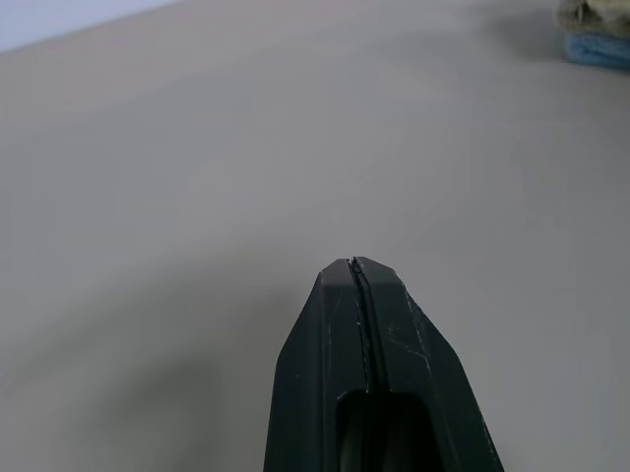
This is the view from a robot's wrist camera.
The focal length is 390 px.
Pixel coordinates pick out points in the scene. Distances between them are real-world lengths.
**Measure the straight-line distance from point (302, 314) to point (397, 343). A rough figure will do.**
2cm

**In this photo, does point (302, 314) lie less than 15cm from the point the shot was taken from? Return a boolean.**
True

**What is the distance between the camera and point (397, 343)? A rough figure will do.**
6cm

**Which has the lower depth value, point (365, 324) or point (346, 263)?**
Point (365, 324)

**Give me the range from the camera to point (284, 378). A rough figure will do.**
6cm

**What's the depth of point (289, 390) in this frame? A rough figure will do.**
6cm

